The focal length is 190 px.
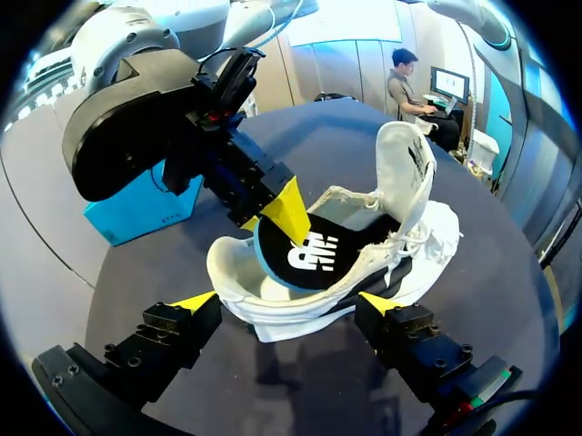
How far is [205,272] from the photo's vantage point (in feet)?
0.864

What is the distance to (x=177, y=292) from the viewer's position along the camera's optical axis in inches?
9.66

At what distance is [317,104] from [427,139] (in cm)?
54.2

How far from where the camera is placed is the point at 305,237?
0.423ft

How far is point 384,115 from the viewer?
1.850 feet

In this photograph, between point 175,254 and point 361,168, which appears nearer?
point 175,254

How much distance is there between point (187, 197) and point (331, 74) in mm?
2058

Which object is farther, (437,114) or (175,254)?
(437,114)

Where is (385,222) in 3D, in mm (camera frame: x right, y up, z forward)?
(82, 0, 151)

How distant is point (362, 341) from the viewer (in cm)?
16.3

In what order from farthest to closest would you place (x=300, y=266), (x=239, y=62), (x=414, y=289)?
(x=414, y=289), (x=300, y=266), (x=239, y=62)

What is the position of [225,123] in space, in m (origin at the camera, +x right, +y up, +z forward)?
(-0.037, 0.057, 0.097)

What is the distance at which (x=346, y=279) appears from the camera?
0.386 ft

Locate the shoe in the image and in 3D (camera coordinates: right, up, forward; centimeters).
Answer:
(274, 309), at (-1.1, -6.4, 13.1)

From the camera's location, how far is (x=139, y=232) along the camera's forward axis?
0.358 metres

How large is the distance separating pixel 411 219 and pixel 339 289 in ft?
0.208

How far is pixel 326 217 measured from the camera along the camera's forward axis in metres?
0.157

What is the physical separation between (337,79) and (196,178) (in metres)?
2.001

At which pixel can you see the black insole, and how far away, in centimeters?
(309, 253), 13.5 centimeters
